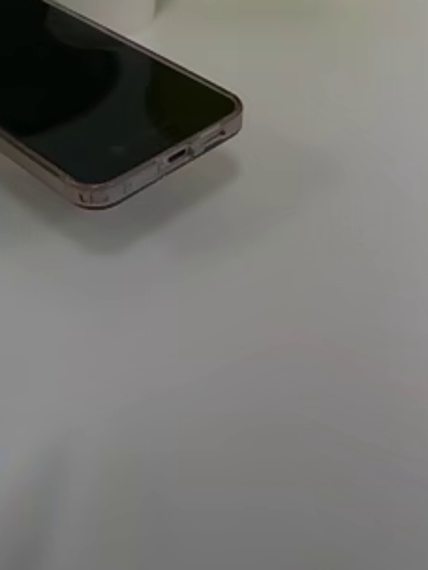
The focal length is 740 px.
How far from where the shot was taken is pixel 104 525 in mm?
201

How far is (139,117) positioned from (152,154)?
2.4cm

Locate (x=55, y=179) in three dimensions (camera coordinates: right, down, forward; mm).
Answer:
(-53, -36, 248)

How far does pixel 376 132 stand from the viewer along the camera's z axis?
0.34 metres

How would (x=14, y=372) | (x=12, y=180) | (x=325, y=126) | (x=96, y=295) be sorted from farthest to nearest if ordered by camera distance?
(x=325, y=126) > (x=12, y=180) > (x=96, y=295) > (x=14, y=372)

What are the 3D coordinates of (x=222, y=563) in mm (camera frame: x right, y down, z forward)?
(2, 70, 195)

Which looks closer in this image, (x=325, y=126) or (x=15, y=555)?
(x=15, y=555)

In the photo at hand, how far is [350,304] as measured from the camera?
259 millimetres

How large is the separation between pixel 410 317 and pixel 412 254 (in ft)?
0.11

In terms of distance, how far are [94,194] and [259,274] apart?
0.07 metres

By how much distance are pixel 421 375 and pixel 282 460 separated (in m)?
0.06

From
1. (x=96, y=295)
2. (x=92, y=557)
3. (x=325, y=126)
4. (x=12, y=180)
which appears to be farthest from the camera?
(x=325, y=126)

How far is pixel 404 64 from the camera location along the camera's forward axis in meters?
0.39

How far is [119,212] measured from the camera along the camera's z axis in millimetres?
291

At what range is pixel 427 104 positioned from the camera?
0.36 meters

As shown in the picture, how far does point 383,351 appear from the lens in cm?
24.4

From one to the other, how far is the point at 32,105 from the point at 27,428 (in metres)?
0.12

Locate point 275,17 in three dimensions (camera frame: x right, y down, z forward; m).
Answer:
(0.036, -0.159, 0.422)

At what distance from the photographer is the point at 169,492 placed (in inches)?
8.20

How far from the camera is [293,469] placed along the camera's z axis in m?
0.21

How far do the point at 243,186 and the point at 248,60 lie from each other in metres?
0.11

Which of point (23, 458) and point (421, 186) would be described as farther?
point (421, 186)
